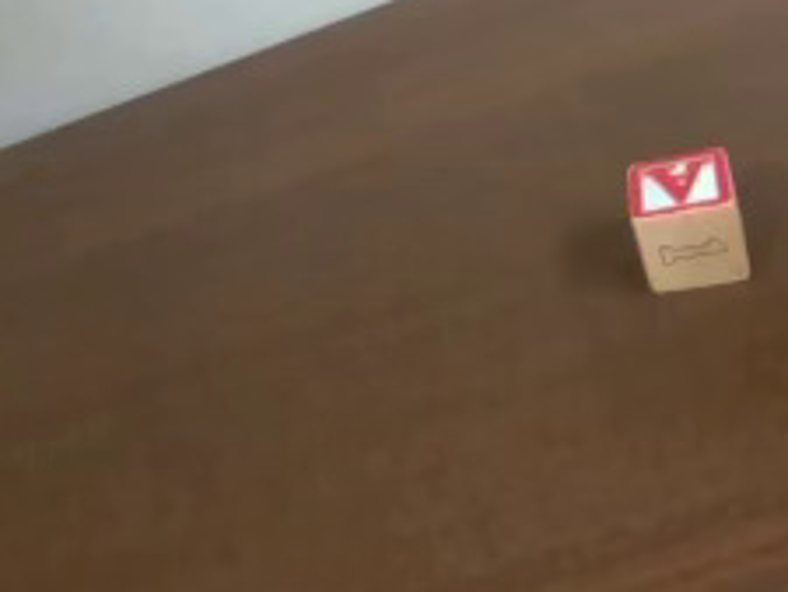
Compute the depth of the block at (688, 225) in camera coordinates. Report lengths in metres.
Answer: 0.337 m
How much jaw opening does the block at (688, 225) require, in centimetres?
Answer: 3.0 cm
